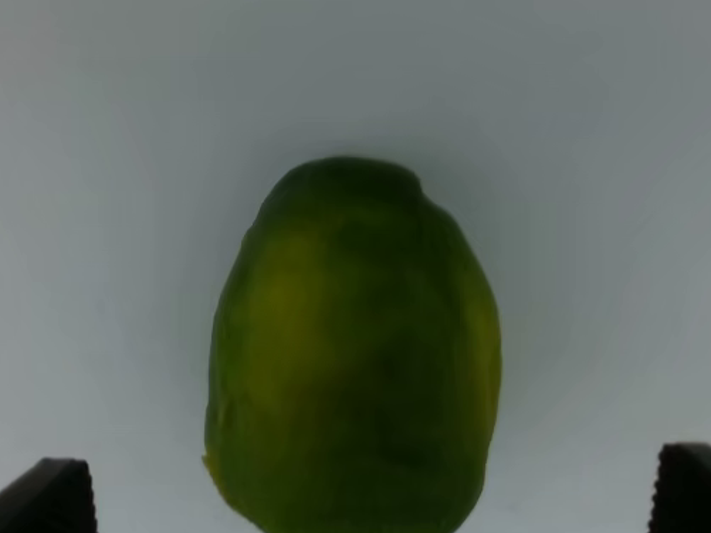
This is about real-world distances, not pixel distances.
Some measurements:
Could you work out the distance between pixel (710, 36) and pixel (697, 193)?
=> Approximately 1.4 inches.
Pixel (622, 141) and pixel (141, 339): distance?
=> Around 4.6 inches.
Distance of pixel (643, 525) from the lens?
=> Maybe 7.9 inches.
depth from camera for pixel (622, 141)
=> Estimated at 7.7 inches.
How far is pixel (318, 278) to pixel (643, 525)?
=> Just about 4.5 inches.
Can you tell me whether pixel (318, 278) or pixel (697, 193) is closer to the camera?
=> Going with pixel (318, 278).
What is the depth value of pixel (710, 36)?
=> 7.7 inches or so.
